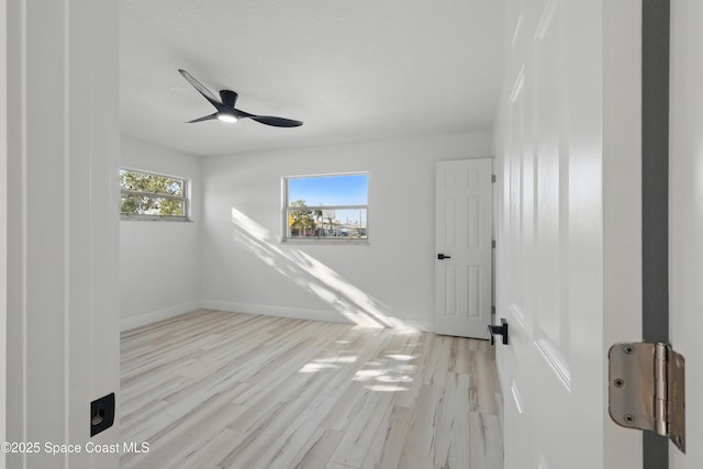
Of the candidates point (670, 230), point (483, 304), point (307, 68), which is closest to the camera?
point (670, 230)

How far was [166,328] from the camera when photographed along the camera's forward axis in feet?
13.5

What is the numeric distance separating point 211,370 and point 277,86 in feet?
8.18

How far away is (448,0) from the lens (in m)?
1.74

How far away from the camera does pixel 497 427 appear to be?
2.08 meters

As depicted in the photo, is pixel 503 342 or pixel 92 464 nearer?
pixel 92 464

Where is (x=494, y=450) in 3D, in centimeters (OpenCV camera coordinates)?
(81, 122, 185)

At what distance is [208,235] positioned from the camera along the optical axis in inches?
204

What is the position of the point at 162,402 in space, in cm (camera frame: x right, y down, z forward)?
(-134, 119, 232)

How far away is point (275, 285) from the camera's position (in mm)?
4766

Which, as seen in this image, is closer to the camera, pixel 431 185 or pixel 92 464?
pixel 92 464

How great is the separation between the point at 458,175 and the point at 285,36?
2.51 meters

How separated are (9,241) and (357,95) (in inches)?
110

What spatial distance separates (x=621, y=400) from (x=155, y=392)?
2933mm

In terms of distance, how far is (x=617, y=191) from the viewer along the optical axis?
32 cm

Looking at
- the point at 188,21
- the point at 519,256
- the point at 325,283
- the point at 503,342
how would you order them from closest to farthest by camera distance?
the point at 519,256
the point at 503,342
the point at 188,21
the point at 325,283

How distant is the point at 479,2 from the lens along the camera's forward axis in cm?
175

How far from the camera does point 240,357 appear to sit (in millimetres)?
3176

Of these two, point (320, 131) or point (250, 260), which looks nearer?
point (320, 131)

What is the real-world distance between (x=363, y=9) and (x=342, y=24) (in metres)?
0.17

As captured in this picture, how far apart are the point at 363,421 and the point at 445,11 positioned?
249cm

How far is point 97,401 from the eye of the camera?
556 millimetres

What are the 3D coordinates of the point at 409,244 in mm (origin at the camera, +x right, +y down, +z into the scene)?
(734, 126, 4184)
